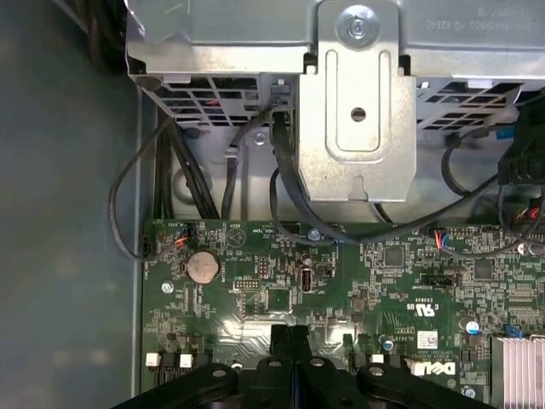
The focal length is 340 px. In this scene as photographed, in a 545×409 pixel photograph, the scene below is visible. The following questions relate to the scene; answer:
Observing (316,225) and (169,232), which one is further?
(169,232)

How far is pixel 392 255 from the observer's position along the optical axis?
0.217m

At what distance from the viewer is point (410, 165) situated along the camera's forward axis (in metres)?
0.137

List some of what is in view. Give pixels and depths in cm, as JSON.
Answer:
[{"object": "motherboard", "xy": [358, 285], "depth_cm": 21.7}]

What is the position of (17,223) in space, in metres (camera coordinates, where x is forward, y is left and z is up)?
(0.117, 0.088, -0.005)

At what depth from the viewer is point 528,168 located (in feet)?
0.510

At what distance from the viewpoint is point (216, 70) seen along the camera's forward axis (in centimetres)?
14.2

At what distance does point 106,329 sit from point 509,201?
26.2cm

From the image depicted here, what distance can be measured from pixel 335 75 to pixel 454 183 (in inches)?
4.52

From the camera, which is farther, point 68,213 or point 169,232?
point 169,232

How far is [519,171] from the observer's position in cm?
16.1

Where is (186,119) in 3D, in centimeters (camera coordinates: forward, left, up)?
(21.0, 5.2, 5.5)

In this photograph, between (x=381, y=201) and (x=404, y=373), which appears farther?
(x=381, y=201)

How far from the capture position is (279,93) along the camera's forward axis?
16.0 centimetres

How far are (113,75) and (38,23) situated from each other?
56mm

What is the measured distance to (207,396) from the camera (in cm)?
9.5

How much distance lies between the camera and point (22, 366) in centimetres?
11.9

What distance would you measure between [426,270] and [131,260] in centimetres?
18.7
